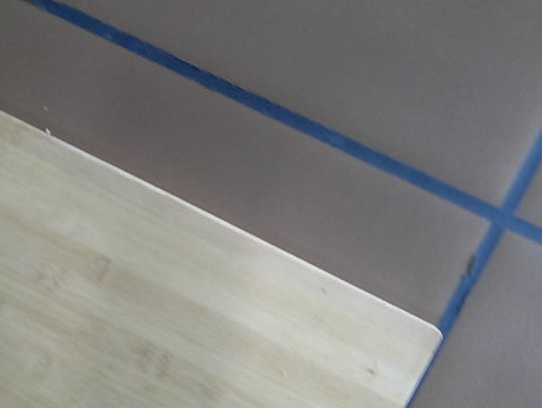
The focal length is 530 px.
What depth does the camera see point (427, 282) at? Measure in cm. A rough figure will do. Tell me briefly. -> From the viewpoint of this photo, point (427, 282) is 36 centimeters away.
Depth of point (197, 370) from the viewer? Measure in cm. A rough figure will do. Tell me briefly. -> Looking through the camera, point (197, 370) is about 35 centimeters away.
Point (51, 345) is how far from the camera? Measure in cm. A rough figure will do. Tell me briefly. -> In this image, the depth of point (51, 345) is roughly 34 centimeters.
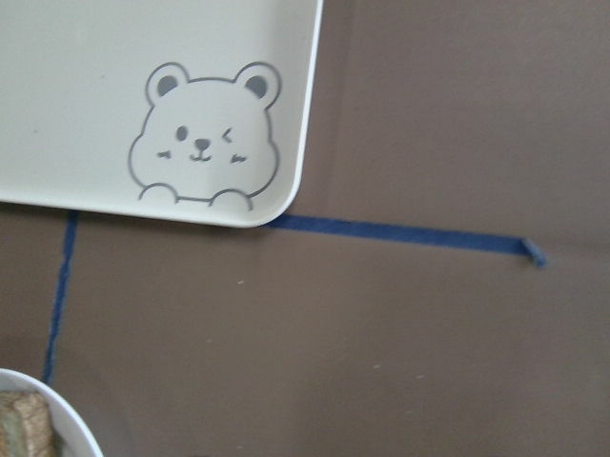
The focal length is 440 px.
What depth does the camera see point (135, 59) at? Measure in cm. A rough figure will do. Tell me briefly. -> From the viewpoint of this photo, point (135, 59) is 33 centimeters away.
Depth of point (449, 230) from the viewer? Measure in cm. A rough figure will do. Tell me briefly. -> Looking through the camera, point (449, 230) is about 26 centimeters away.
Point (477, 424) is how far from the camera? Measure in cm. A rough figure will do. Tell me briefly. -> In this image, the depth of point (477, 424) is roughly 25 centimeters.
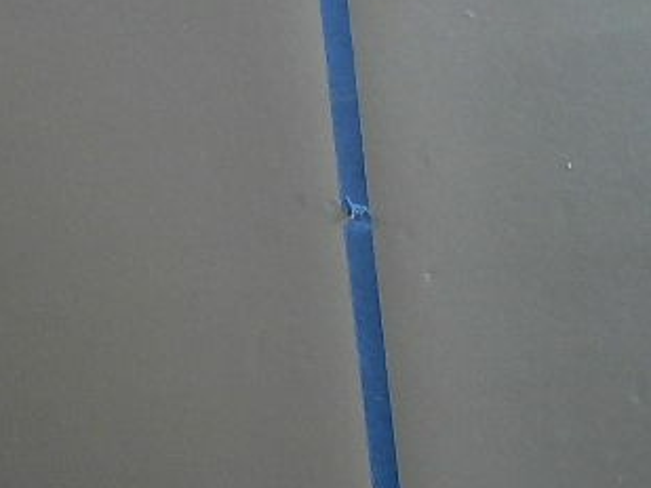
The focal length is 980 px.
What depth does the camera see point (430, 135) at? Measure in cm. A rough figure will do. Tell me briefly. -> From the viewpoint of this photo, point (430, 135) is 36 centimeters away.
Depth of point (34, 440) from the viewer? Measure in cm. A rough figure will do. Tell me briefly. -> Looking through the camera, point (34, 440) is about 35 centimeters away.
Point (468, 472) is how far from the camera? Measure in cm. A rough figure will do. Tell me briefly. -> In this image, the depth of point (468, 472) is roughly 36 centimeters.
